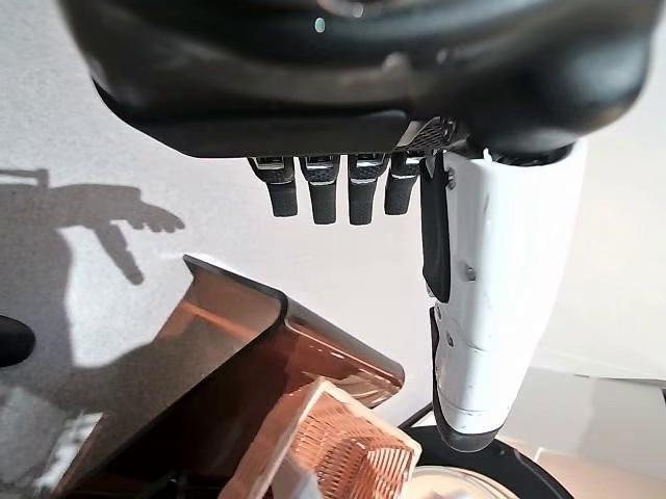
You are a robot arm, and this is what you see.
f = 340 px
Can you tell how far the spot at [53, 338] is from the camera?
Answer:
Maybe 46.9 centimetres.
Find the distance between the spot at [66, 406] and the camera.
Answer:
47.9 centimetres.
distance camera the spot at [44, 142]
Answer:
It's 46.2 centimetres away.
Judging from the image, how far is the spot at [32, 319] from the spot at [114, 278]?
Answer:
I'd say 10.9 centimetres.
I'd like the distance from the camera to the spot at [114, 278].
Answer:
52.6 centimetres.
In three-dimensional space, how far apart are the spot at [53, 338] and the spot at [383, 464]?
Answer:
About 48.3 centimetres.
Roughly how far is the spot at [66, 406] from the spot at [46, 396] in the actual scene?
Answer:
~3.1 centimetres
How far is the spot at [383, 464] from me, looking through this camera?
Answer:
42.2 centimetres, roughly.
